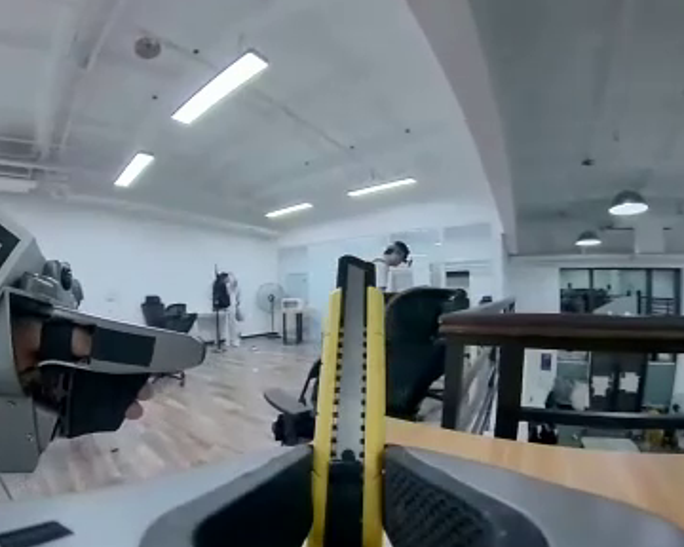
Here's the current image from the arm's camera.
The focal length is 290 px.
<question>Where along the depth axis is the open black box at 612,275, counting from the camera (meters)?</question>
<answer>not found</answer>
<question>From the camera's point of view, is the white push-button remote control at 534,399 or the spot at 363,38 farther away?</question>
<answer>not in frame</answer>
